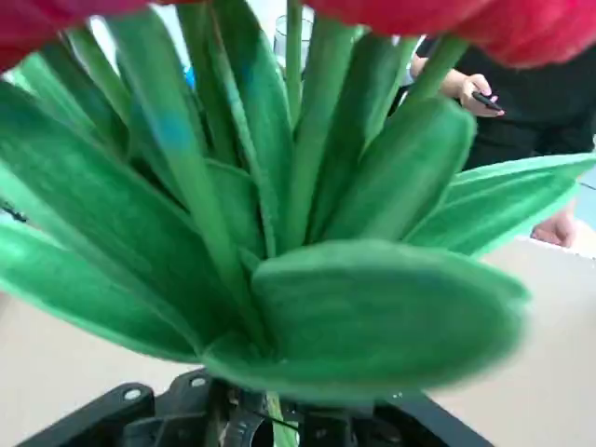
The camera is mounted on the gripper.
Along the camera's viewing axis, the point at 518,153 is 982 millimetres out.
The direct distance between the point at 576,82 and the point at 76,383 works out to 1162 millimetres.
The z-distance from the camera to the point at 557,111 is 902 millimetres.
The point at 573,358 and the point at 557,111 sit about 620 millimetres from each other.
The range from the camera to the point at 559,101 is 891 millimetres.
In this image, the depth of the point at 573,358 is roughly 614 millimetres.
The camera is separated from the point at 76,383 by 440 millimetres.
